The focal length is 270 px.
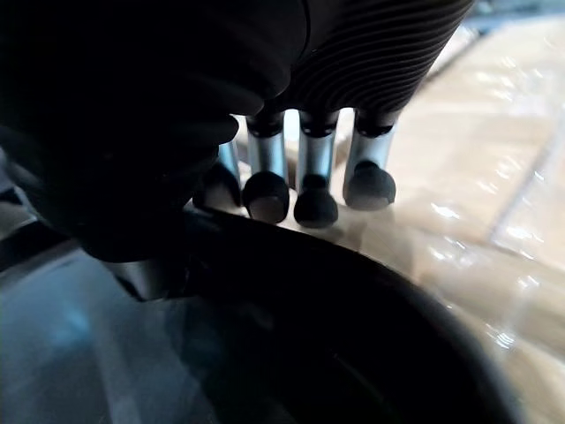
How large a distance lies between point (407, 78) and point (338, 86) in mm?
16

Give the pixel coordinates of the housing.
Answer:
(308, 352)

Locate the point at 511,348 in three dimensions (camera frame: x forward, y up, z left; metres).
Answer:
(0.069, -0.033, -0.062)

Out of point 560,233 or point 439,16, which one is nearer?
point 439,16

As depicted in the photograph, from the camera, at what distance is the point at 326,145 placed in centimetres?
11.9

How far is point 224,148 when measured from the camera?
0.116 meters

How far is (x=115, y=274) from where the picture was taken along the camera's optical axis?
64mm

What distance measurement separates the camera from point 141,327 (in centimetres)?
10.3

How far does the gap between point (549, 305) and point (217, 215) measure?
0.374ft

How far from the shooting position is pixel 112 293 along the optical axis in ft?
0.429

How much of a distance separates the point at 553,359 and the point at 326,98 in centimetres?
8.9

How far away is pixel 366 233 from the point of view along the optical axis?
13.8cm

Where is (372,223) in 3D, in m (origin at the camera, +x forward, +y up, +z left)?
(0.144, 0.000, -0.053)

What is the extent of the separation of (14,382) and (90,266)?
0.070 m

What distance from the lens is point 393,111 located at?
0.263 feet

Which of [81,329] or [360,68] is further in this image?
[81,329]

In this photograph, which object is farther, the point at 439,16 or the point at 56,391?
the point at 56,391

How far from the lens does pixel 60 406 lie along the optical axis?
3.58 inches
